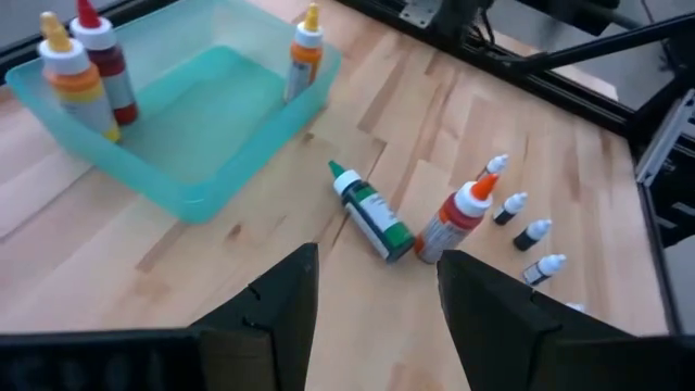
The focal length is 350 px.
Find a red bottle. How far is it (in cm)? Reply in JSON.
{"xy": [90, 27], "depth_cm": 27.5}
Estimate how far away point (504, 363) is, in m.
0.07
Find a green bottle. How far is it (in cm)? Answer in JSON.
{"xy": [387, 232], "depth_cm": 31.7}
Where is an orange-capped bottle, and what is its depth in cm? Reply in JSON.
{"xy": [307, 43], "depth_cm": 36.0}
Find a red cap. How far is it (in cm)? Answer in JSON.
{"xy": [483, 186], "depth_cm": 27.3}
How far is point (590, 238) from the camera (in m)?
0.43
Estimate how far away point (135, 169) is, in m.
0.27
